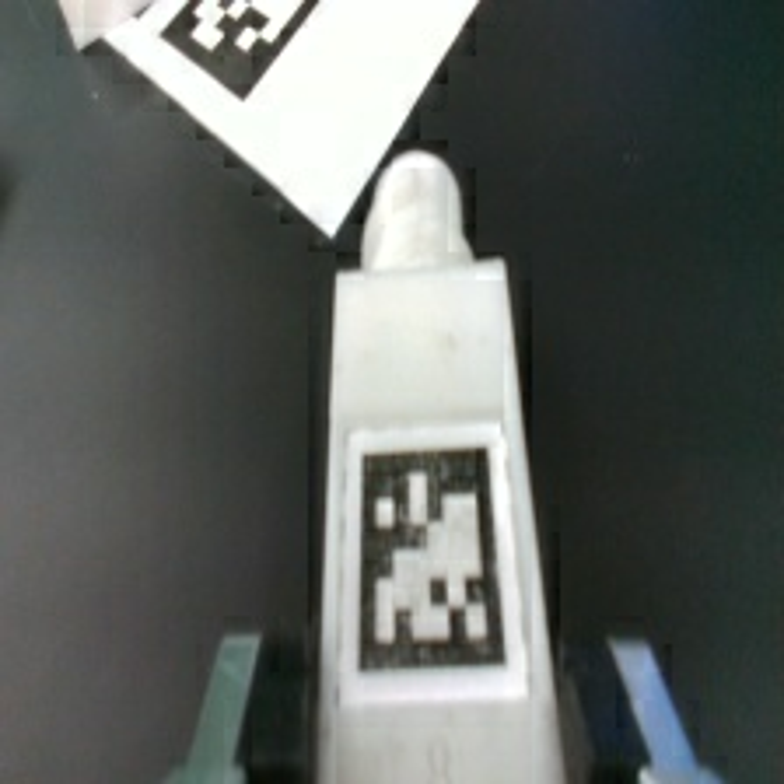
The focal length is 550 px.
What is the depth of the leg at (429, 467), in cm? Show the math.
Actual span ≈ 2.7 cm
Edges: (327, 467), (526, 467)
Span in the image = 526 - 327 = 199 px
Distance = focal length × actual span / span in the image = 550 × 2.7 / 199 = 7.5 cm
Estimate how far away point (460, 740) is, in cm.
7.1
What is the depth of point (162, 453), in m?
0.131
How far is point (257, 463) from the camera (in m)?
0.127
